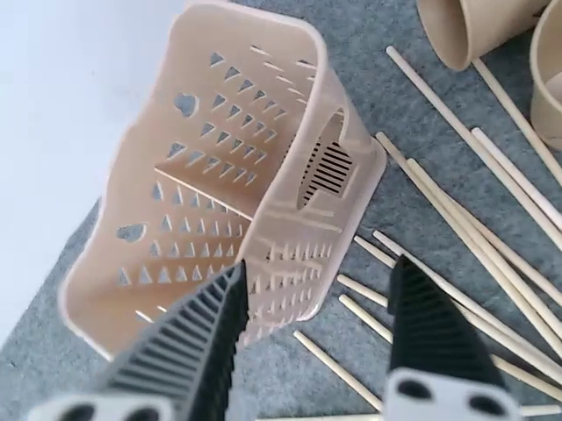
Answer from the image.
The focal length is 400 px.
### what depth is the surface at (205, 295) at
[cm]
11.0 cm

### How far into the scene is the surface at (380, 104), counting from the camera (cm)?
28.7 cm

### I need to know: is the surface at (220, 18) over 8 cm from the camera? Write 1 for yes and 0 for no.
1

